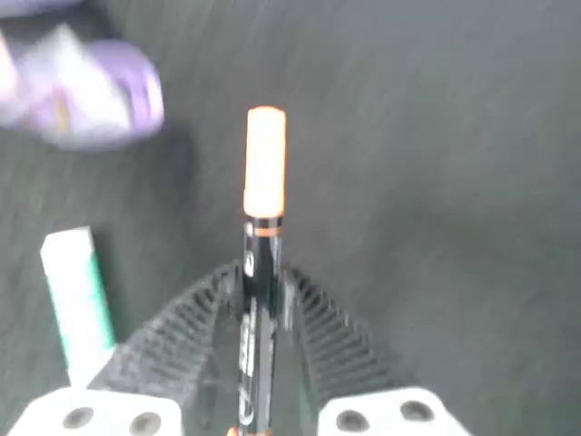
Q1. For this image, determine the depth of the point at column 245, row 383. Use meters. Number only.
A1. 0.133

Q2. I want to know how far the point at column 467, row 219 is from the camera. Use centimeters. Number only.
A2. 20.4

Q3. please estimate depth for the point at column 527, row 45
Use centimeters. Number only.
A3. 19.4

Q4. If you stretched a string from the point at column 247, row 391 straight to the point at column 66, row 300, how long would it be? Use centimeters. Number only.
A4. 11.8

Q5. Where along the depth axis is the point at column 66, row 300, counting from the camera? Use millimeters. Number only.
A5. 202

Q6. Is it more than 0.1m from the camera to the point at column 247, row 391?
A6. Yes.

